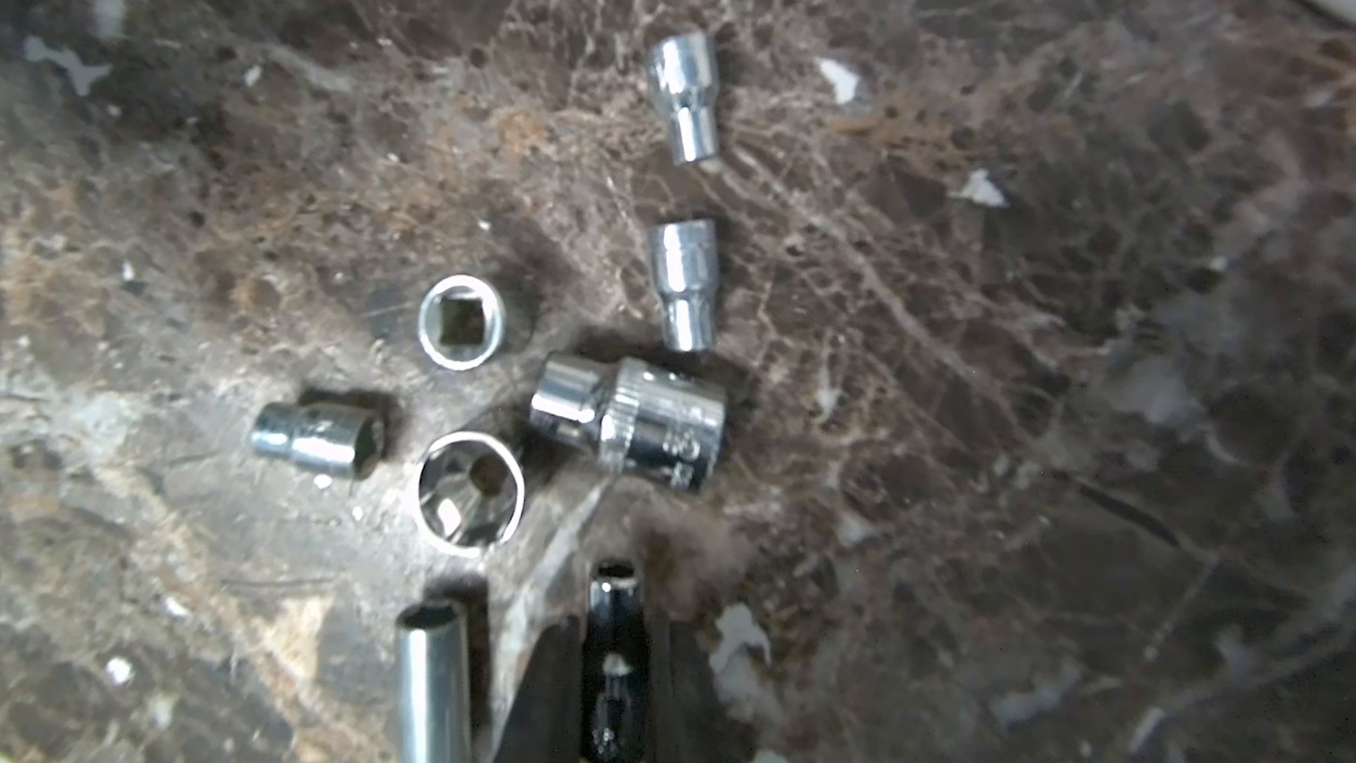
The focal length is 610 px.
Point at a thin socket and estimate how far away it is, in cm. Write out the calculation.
Position in the image: (684, 245)
Edges: (681, 222), (690, 351)
Size in the image = sqrt((690 - 681)**2 + (351 - 222)**2) = 129 px
Physical size ~ 1.9 cm
Distance = focal length * physical size / size in the image = 610 * 1.9 / 129 = 9.0 cm
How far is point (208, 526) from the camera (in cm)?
11.0
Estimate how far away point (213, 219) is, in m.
0.111
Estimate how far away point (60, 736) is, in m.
0.113
